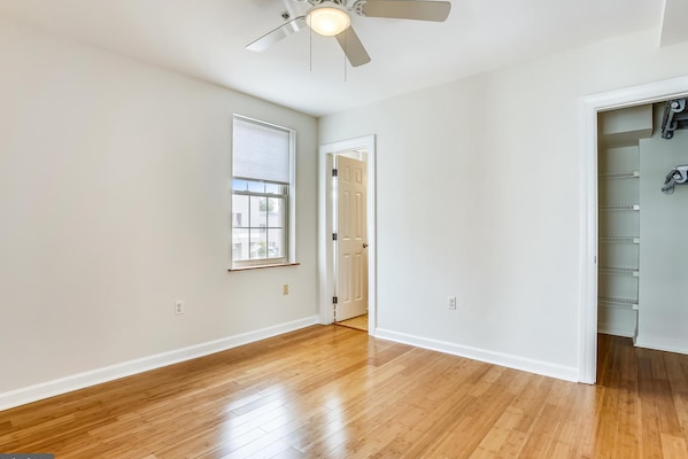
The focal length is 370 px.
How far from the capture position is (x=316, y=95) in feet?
12.1

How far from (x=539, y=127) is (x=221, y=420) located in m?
3.07

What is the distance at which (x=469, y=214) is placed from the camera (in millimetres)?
3253

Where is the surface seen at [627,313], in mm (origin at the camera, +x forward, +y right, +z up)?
(3893, 3013, -898)

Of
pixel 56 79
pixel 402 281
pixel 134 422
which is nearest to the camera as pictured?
pixel 134 422

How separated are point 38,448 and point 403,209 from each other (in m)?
3.12

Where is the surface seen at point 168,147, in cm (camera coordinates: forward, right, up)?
(309, -148, 69)

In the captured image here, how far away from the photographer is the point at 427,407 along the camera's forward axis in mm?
2303

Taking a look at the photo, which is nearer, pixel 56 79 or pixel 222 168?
pixel 56 79

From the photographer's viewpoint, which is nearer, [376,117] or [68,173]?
[68,173]

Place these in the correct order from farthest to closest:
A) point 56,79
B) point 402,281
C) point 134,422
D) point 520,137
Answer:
point 402,281 → point 520,137 → point 56,79 → point 134,422

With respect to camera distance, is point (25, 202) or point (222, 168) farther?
point (222, 168)

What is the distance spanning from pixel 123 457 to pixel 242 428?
0.58 meters

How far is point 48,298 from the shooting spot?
2.46 meters

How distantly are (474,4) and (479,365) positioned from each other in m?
2.63

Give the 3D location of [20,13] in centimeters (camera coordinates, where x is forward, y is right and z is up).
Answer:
(226, -199, 133)

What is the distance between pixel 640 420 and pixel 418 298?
1798 millimetres

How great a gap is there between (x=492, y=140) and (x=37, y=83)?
337 centimetres

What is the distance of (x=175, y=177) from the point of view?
314 centimetres

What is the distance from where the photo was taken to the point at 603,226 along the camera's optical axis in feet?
13.2

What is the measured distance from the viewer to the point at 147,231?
2962mm

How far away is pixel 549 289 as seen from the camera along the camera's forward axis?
2838 millimetres

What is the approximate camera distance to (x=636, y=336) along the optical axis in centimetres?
359
